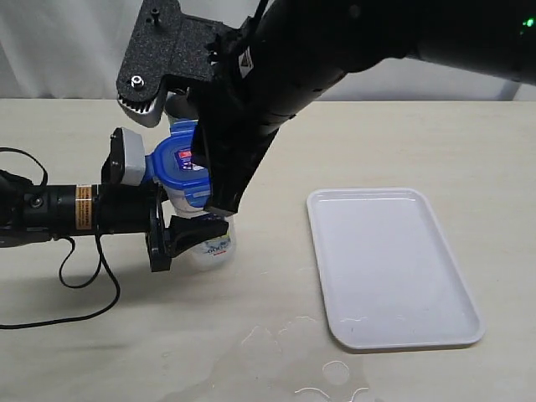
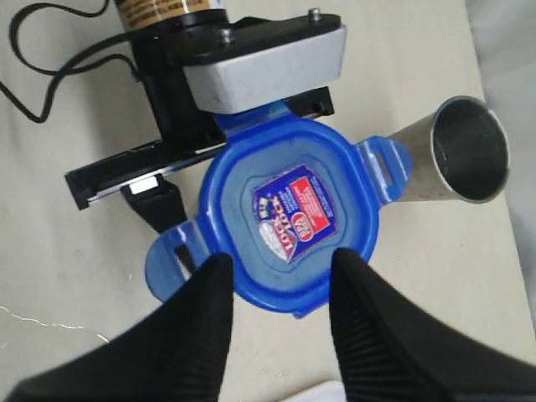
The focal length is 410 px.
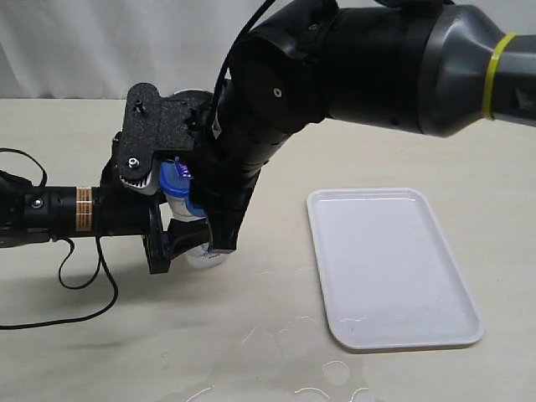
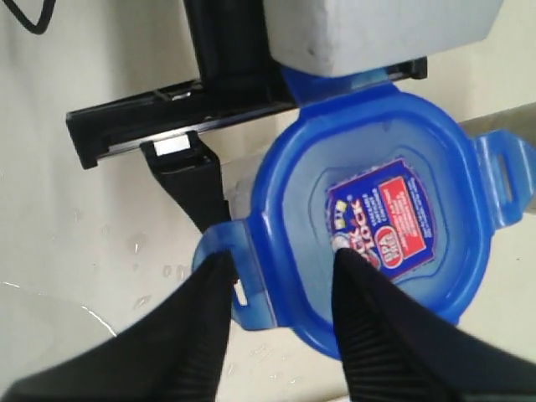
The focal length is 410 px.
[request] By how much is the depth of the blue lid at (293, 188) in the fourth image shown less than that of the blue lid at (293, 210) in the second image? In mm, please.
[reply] 91 millimetres
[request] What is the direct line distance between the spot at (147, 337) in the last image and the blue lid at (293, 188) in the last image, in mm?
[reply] 68 millimetres
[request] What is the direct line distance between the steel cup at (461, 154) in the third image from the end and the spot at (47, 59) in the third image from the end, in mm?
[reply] 369 millimetres
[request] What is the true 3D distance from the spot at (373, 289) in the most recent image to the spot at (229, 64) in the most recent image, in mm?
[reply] 96 millimetres
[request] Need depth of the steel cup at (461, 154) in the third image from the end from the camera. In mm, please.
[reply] 392 millimetres
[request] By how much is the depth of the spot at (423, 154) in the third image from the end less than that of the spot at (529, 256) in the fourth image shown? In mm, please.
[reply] 103 millimetres
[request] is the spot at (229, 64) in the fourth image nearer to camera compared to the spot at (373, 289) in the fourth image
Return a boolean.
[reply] false
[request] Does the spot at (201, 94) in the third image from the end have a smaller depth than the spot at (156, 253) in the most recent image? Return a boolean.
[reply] true
